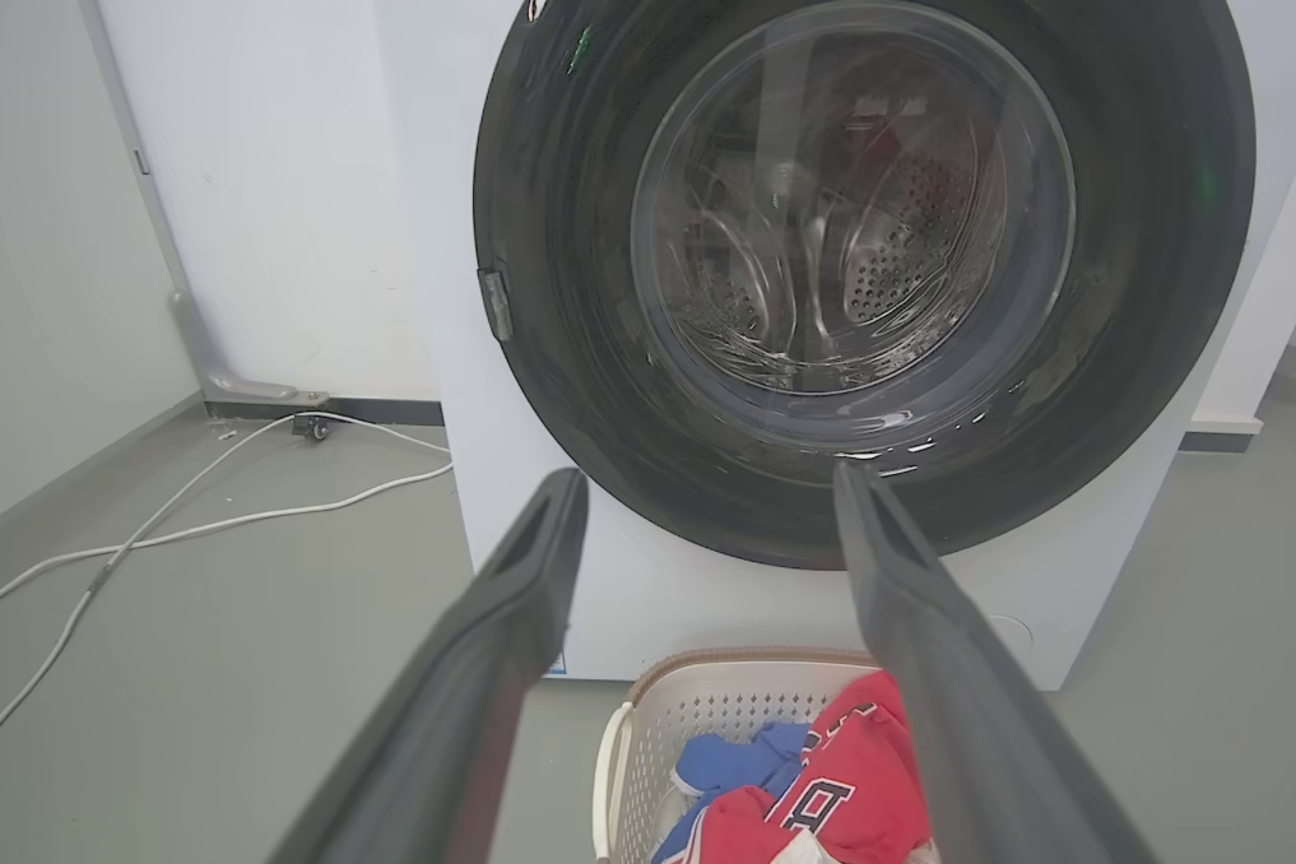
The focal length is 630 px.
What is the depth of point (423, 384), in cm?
114.7
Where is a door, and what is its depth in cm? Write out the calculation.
Pixel: (1128, 320)
Endpoints: (479, 284), (1230, 284)
Apparent size = 1230 - 479 = 751 px
Real size ~ 49.5 cm
Depth = focal length * real size / apparent size = 630 * 49.5 / 751 = 41.5 cm
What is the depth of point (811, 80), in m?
0.404
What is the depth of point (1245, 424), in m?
1.209
